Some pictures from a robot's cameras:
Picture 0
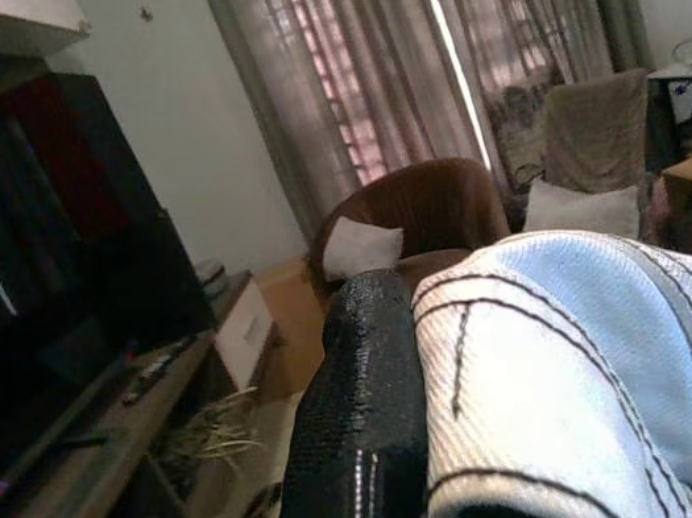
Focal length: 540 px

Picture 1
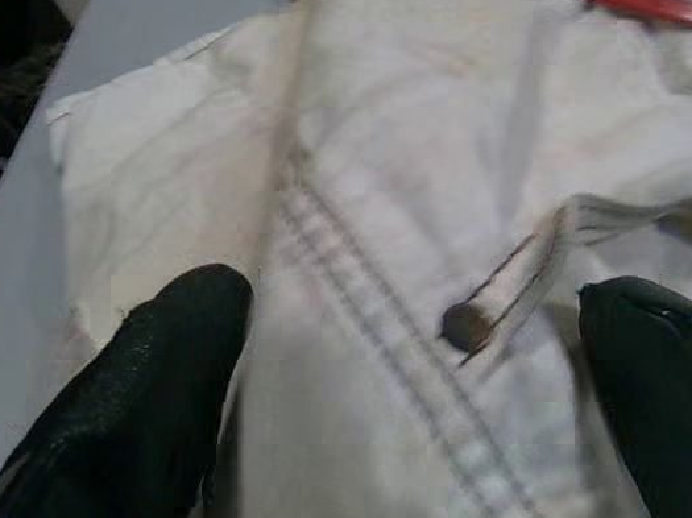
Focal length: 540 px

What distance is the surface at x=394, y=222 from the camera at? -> 9.7cm.
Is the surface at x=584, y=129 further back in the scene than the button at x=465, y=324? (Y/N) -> Y.
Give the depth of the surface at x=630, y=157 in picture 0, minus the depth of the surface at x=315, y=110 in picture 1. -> 94.8cm.
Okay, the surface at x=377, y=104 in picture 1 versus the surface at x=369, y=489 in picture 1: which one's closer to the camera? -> The surface at x=369, y=489 in picture 1.
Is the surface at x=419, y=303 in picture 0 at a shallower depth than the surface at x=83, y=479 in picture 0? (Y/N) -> Y.
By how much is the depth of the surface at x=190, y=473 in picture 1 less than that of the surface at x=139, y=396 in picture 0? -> 98.4cm.
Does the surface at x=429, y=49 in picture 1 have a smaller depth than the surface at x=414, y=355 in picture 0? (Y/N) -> N.
